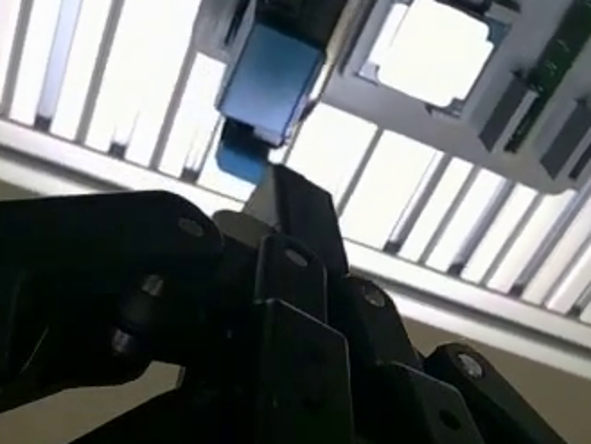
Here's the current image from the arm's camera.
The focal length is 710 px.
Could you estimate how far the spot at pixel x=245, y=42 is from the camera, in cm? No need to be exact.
18 centimeters

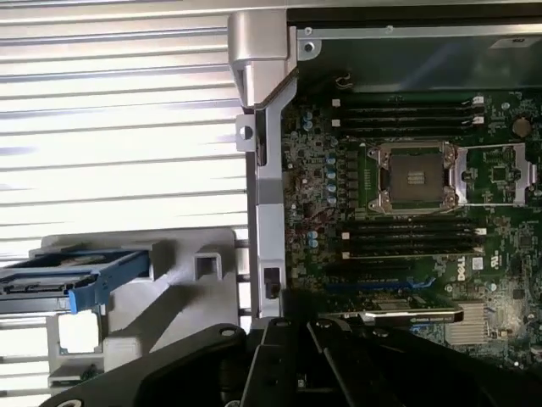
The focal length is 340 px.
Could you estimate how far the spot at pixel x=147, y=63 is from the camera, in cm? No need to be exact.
37 centimeters

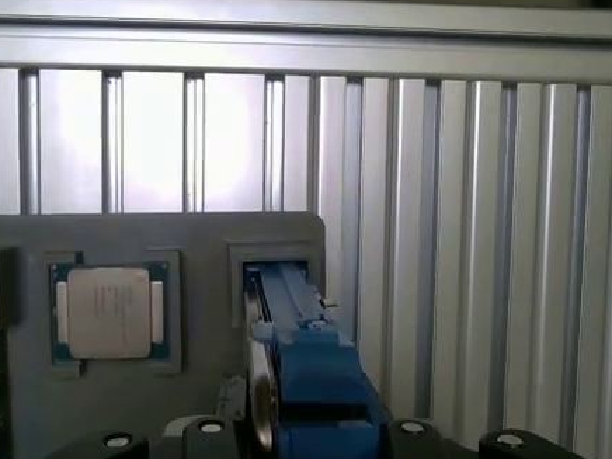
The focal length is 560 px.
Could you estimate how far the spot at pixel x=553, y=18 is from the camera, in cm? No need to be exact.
29 centimeters

